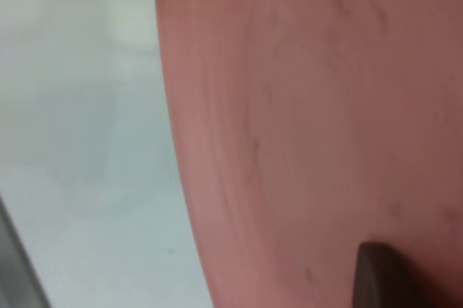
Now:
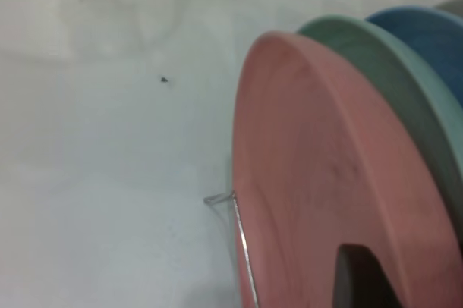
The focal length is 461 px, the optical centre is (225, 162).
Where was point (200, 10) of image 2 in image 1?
out of view
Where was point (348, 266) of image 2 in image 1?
on the gripper
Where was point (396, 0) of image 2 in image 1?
out of view
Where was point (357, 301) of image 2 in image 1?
on the gripper
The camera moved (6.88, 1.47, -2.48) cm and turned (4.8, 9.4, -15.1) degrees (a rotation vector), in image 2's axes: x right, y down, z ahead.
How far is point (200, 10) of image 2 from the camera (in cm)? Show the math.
Match in image 1: out of view, so can't triangulate
Depth by eye ≈ 38.7 cm
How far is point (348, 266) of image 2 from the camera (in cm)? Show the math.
Match in image 1: it moves with the camera, so can't triangulate
Depth by eye ≈ 11.1 cm
